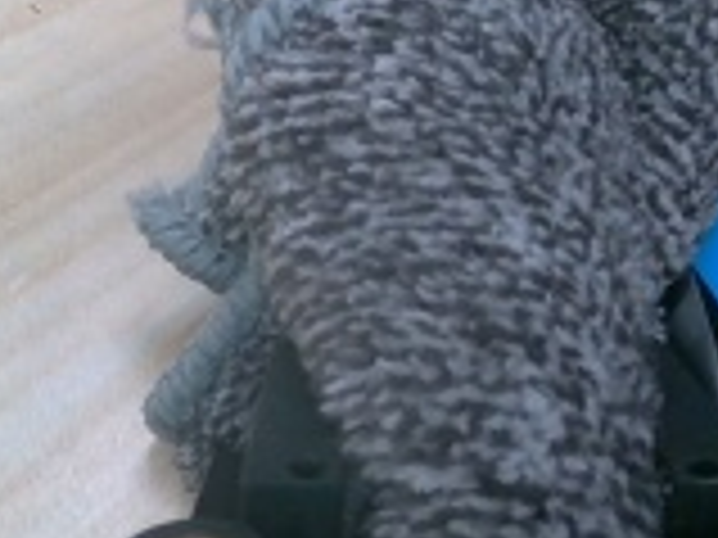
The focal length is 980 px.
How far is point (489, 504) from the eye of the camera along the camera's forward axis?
0.208ft

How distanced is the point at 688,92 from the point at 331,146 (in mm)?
35

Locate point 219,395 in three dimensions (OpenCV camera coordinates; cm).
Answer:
(-1.4, 1.3, 9.7)

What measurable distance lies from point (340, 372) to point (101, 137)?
83 mm

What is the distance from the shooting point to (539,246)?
72 millimetres

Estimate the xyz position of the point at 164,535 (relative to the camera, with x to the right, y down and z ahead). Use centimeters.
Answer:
(-1.4, 1.9, 7.0)

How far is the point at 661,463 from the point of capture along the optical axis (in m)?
0.071

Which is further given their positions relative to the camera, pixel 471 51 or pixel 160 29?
pixel 160 29

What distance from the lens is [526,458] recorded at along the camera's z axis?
65 mm

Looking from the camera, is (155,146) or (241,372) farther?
(155,146)

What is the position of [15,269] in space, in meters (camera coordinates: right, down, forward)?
(-0.045, 0.000, 0.129)

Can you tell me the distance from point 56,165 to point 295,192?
0.237 ft

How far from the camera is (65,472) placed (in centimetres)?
11.7

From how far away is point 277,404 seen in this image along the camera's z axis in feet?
0.252

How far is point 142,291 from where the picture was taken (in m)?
0.131

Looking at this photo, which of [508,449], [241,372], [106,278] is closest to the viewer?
[508,449]

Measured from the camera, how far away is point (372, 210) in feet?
0.238

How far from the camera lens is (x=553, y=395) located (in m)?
0.067

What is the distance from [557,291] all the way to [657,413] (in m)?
0.013

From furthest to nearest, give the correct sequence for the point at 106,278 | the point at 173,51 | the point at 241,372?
the point at 173,51 → the point at 106,278 → the point at 241,372

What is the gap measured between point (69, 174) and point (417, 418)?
0.087m

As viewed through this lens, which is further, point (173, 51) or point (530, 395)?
point (173, 51)
